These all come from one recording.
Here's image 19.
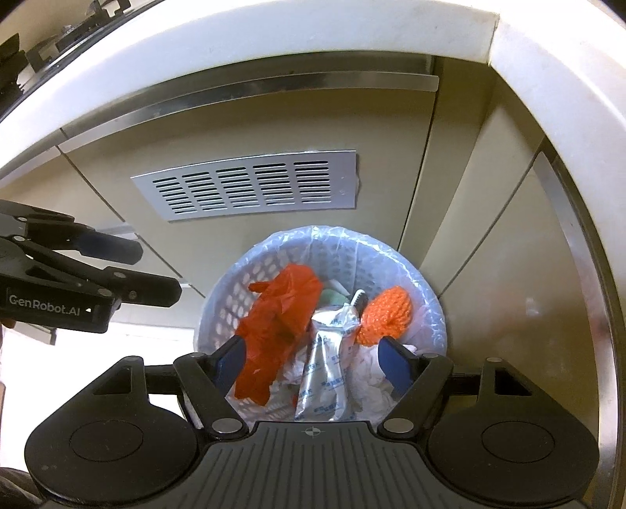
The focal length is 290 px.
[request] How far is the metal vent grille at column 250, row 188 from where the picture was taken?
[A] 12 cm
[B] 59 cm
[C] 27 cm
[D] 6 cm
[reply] C
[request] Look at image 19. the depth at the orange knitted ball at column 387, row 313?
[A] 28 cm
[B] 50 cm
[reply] A
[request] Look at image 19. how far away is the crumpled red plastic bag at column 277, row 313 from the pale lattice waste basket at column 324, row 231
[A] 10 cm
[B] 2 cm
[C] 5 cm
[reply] A
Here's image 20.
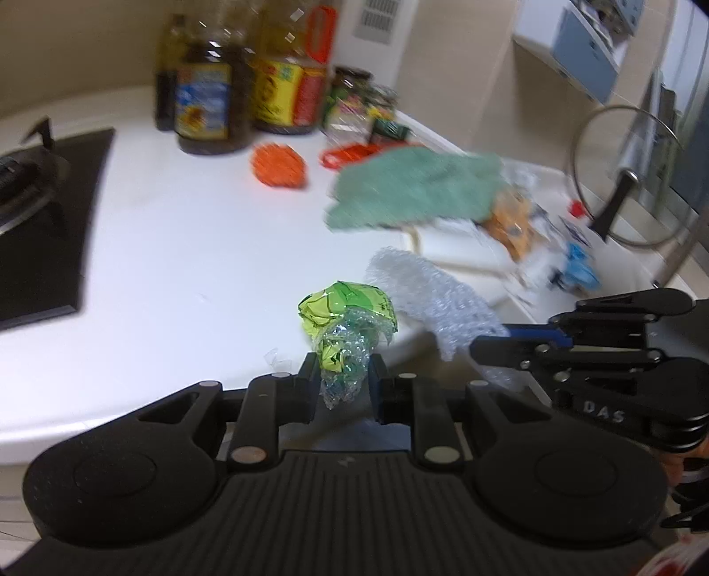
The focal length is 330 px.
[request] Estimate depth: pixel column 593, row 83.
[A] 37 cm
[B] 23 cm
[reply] A
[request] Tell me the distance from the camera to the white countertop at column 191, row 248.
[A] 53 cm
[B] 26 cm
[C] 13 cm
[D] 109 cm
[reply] B
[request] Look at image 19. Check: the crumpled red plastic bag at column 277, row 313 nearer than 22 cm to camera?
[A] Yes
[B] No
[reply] B
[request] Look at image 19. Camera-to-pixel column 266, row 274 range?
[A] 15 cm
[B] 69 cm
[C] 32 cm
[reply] C
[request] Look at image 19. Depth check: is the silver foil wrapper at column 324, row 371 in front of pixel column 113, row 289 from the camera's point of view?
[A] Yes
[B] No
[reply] B
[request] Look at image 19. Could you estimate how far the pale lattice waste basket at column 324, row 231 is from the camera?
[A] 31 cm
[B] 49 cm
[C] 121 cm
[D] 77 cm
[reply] A
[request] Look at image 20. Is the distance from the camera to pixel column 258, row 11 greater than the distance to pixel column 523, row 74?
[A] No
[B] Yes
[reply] A
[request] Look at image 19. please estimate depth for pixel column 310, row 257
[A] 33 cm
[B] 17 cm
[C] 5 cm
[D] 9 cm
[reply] A
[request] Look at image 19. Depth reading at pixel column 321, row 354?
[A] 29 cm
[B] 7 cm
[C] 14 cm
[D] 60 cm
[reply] A
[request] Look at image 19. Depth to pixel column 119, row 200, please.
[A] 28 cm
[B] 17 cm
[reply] A
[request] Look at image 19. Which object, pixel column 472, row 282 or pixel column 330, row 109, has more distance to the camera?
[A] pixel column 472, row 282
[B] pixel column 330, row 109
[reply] A
